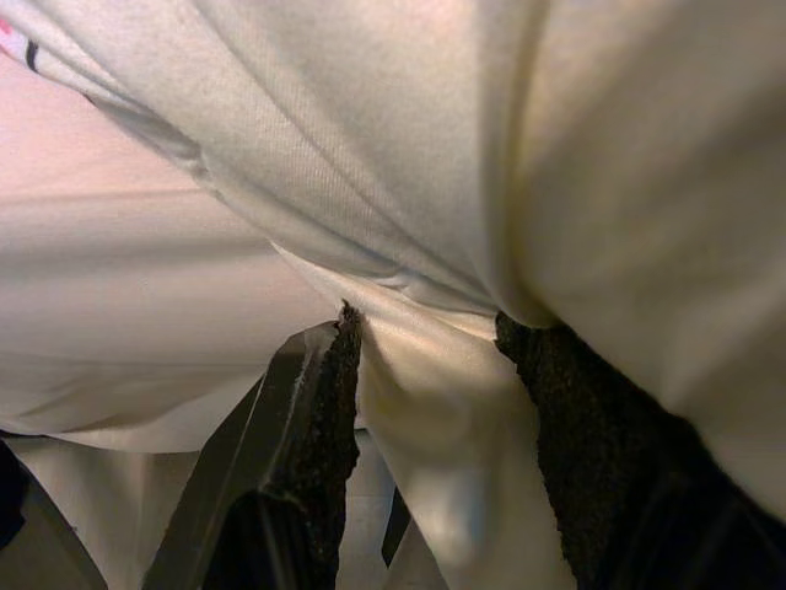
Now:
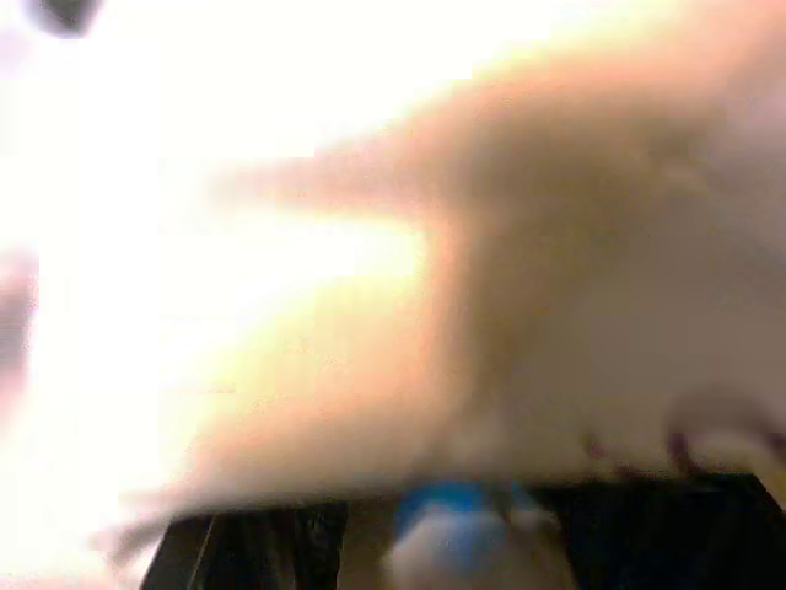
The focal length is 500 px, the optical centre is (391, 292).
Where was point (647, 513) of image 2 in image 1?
on the gripper
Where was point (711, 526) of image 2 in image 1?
on the gripper
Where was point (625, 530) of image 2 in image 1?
on the gripper
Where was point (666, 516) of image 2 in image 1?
on the gripper
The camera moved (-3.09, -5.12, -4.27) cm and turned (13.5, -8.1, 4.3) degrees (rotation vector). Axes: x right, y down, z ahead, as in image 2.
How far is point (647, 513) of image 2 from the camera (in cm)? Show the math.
In image 1: it moves with the camera, so can't triangulate
Depth by eye: about 6.2 cm
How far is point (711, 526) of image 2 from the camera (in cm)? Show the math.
In image 1: it moves with the camera, so can't triangulate
Depth by eye: about 6.2 cm
